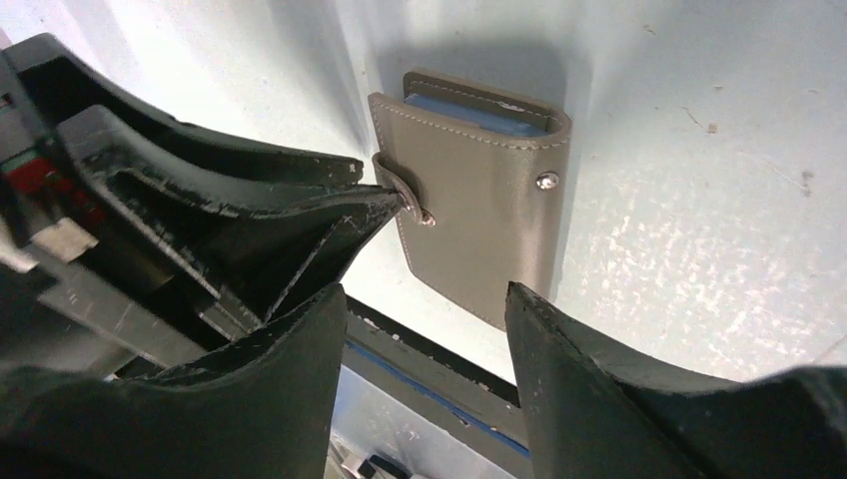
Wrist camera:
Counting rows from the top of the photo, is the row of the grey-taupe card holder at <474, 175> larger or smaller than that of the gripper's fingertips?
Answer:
Smaller.
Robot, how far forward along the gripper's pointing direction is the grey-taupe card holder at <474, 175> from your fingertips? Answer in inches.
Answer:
1.2 in.
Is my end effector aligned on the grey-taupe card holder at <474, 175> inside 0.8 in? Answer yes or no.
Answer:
No.
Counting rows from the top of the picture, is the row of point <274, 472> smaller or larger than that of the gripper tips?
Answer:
Larger.
